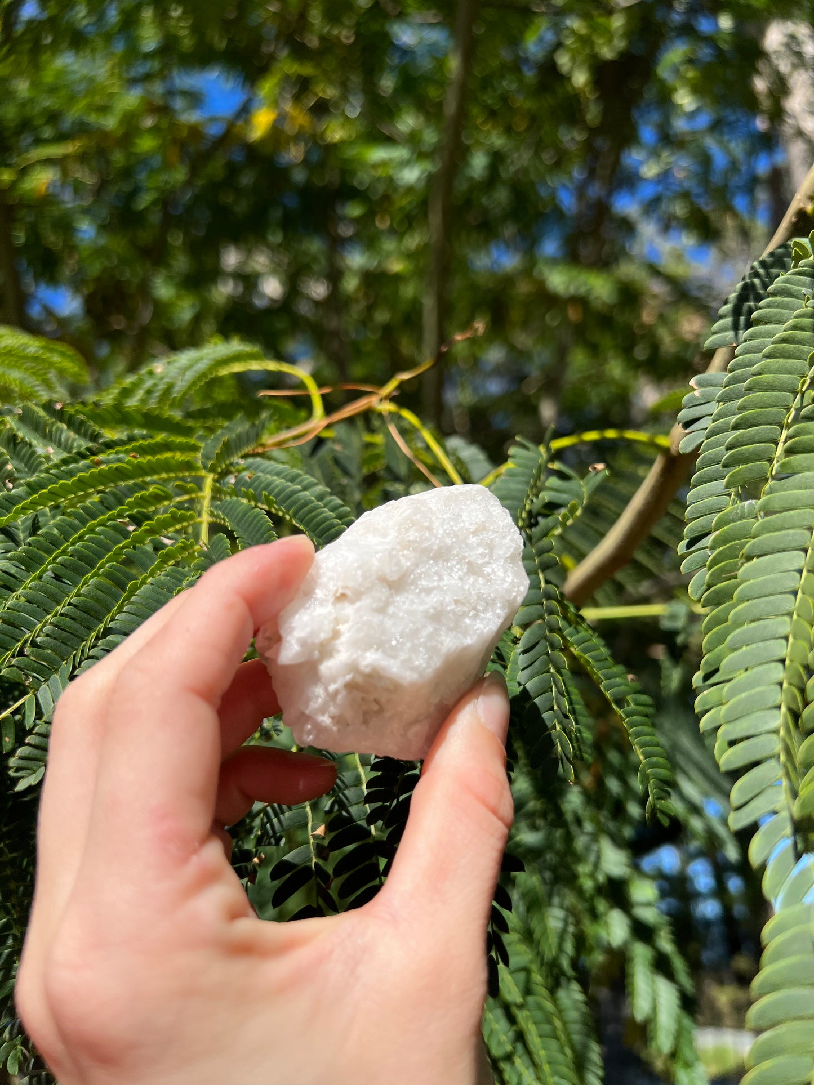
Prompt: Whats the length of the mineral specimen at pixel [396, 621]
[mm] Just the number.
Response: 53

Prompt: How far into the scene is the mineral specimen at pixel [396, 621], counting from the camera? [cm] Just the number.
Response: 17.7

